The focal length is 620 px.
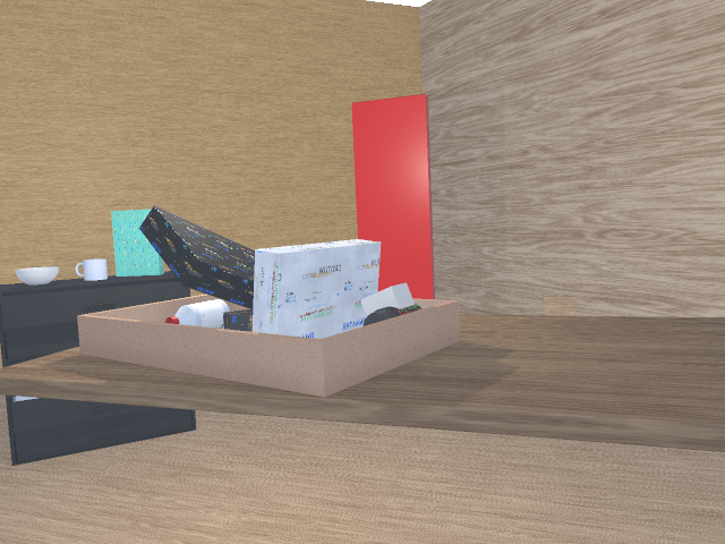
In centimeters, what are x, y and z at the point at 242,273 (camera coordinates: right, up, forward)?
(-22.1, -0.4, 113.4)

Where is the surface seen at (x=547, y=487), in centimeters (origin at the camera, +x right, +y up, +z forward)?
(60.1, -70.4, 204.9)

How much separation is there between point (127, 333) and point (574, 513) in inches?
56.98

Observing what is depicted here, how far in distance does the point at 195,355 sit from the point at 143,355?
13.9 centimetres

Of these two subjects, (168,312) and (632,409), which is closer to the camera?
(632,409)

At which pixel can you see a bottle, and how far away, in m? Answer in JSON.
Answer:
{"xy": [201, 314], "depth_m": 1.290}

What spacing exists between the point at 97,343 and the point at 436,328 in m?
0.621

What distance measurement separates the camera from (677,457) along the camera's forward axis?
2.264 m

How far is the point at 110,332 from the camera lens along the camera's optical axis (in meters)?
1.102

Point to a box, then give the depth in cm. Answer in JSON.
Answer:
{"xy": [314, 287], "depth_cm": 104.6}

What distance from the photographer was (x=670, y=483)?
205.7 centimetres

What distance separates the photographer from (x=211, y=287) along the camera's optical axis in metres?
1.076

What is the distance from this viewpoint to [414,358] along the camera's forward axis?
1015 millimetres

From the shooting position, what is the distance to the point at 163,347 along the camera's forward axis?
3.332 feet

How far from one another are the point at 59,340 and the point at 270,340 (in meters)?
1.898

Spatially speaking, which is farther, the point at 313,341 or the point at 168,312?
the point at 168,312

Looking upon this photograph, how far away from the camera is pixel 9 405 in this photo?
2360 millimetres

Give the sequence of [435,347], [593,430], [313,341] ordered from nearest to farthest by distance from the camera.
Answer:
[593,430], [313,341], [435,347]

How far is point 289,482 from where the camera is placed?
2151 mm
